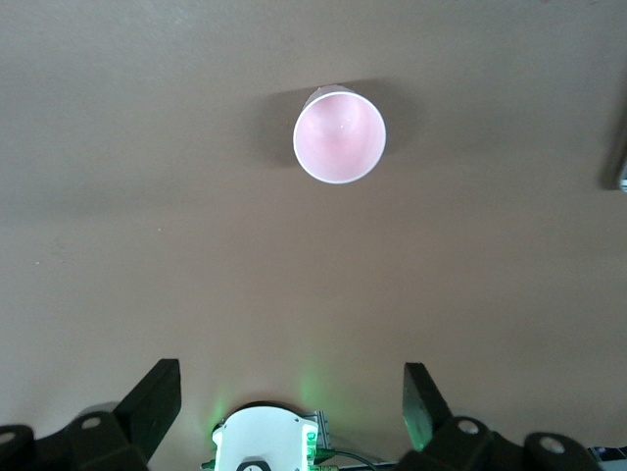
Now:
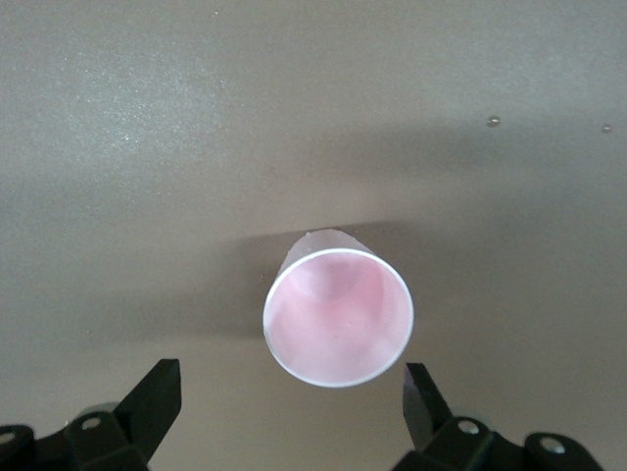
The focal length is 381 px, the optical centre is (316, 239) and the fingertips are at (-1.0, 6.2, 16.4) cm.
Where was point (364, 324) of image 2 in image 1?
[357, 149]
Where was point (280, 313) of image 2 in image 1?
[302, 142]
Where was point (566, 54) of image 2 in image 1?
out of view
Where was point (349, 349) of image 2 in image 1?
[347, 164]
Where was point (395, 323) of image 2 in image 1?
[375, 145]
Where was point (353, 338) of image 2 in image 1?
[349, 158]
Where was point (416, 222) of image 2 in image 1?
[398, 77]
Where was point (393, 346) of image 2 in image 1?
[374, 158]
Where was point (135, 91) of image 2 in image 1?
out of view
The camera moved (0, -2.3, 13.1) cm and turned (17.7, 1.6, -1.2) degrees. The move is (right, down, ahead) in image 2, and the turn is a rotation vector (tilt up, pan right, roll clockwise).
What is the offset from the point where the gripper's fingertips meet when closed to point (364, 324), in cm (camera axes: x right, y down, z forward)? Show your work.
In image 1: (357, 149)
Lens distortion: small
With the camera's turn undone = (357, 149) rotated by (-17.7, -1.6, 1.2) degrees = (346, 269)
Shift in y = 269 - 324 = -55 px
Pixels from centre = 269 - 239 = 30 px
Depth = (focal length * move down - pixels from centre * move ahead) / shift = (381 * (-2.3) - 30 * 13.1) / (-55) = (-876.3 - 393) / (-55) = -1269.3 / (-55) = 23.1 cm
Right of the camera = (x - centre x) * depth / focal length = (364 - 316) * 23.1 / 381 = 2.9 cm
Down from the camera = (y - centre y) * depth / focal length = (324 - 239) * 23.1 / 381 = 5.2 cm
From the fingertips = (right, down, depth) - fingertips = (2.9, 5.2, 23.1) - (-1.0, 6.2, 16.4) = (3.9, -1.0, 6.7) cm
Would closing now pinch that exact spot? no
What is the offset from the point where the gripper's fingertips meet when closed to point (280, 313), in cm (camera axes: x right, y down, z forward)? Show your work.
In image 1: (302, 142)
Lens distortion: small
With the camera's turn undone = (302, 142) rotated by (-17.7, -1.6, 1.2) degrees = (293, 261)
Shift in y = 261 - 313 = -52 px
Pixels from centre = 261 - 239 = 22 px
Depth = (focal length * move down - pixels from centre * move ahead) / shift = (381 * (-2.3) - 22 * 13.1) / (-52) = (-876.3 - 288.2) / (-52) = -1164.5 / (-52) = 22.4 cm
Right of the camera = (x - centre x) * depth / focal length = (280 - 316) * 22.4 / 381 = -2.1 cm
Down from the camera = (y - centre y) * depth / focal length = (313 - 239) * 22.4 / 381 = 4.4 cm
From the fingertips = (right, down, depth) - fingertips = (-2.1, 4.4, 22.4) - (-1.0, 6.2, 16.4) = (-1.1, -1.8, 6.0) cm
Would closing now pinch that exact spot? no
